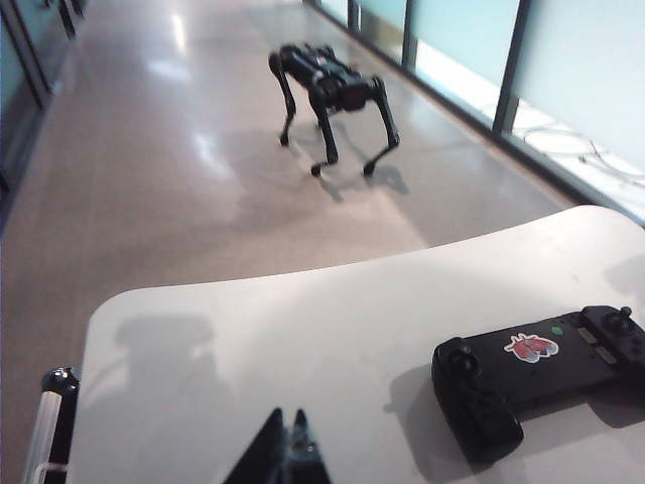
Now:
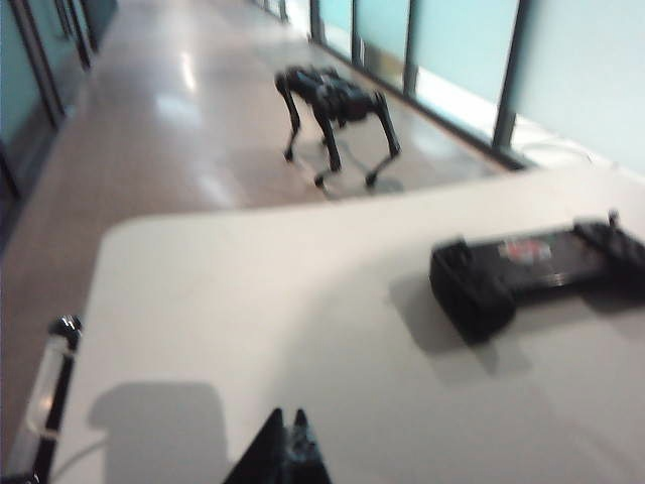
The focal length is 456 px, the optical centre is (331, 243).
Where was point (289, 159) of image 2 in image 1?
[285, 144]
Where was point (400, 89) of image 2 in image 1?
[399, 61]
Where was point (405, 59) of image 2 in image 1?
[404, 30]
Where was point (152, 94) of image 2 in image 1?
[143, 66]
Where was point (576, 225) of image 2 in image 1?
[586, 313]
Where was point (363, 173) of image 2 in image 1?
[361, 162]
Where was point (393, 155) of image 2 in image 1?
[392, 146]
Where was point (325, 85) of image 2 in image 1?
[321, 70]
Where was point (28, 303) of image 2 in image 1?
[22, 306]
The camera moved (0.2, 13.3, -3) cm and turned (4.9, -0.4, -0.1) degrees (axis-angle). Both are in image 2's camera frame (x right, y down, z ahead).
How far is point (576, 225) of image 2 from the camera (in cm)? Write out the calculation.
In image 1: (586, 313)
Lens distortion: small
With the camera's turn undone = (586, 313) rotated by (-4.9, 0.4, 0.1) degrees = (594, 354)
Parallax in y = 354 - 225 = 129 px
Pixels from centre = 354 - 243 = 111 px
Depth = (focal length * move down - pixels from centre * move ahead) / parallax = (456 * 13.3 - 111 * (-3)) / 129 = (6064.8 - (-333)) / 129 = 6397.8 / 129 = 49.6 cm
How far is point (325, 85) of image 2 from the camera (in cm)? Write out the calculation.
In image 1: (321, 70)
Lens distortion: small
With the camera's turn undone = (321, 70) rotated by (-4.9, 0.4, 0.1) degrees = (325, 113)
Parallax in y = 113 - 85 = 28 px
Pixels from centre = 113 - 243 = -130 px
Depth = (focal length * move down - pixels from centre * move ahead) / parallax = (456 * 13.3 - (-130) * (-3)) / 28 = (6064.8 - 390) / 28 = 5674.8 / 28 = 202.7 cm
